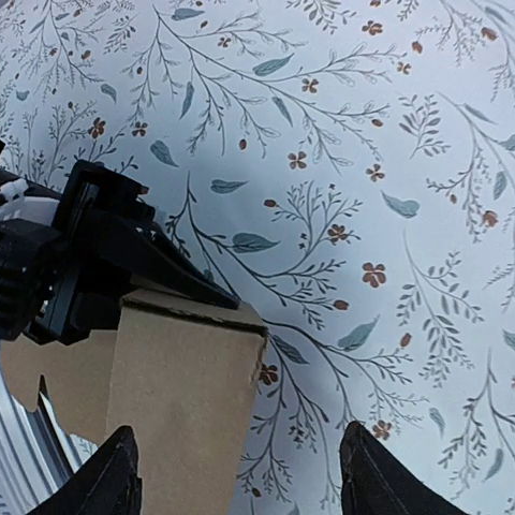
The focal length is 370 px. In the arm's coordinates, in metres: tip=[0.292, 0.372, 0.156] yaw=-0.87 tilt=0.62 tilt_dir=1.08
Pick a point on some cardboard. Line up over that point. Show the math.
Cardboard: at (174, 376)
Going straight down, the gripper lands at: (293, 364)
Error right in the image ≈ -0.037 m
Error up in the image ≈ 0.012 m (measured in the arm's xy plane; from this camera angle, the point appears below the landing spot)
Image right, in the arm's axes = (cos(yaw), sin(yaw)) = (cos(-0.87), sin(-0.87)) = (0.645, -0.764)
Image up, in the arm's axes = (-sin(yaw), cos(yaw)) = (0.764, 0.645)
Move = error right × image right + error up × image up = -0.037 × (0.645, -0.764) + 0.012 × (0.764, 0.645) = (-0.015, 0.036) m
New position = tip + move = (0.292, 0.372) + (-0.015, 0.036) = (0.277, 0.408) m
Distance to move = √((-0.015)² + 0.036²) = 0.039 m
Already lined up (within 0.02 m)? 0.039 ≥ 0.02, so no
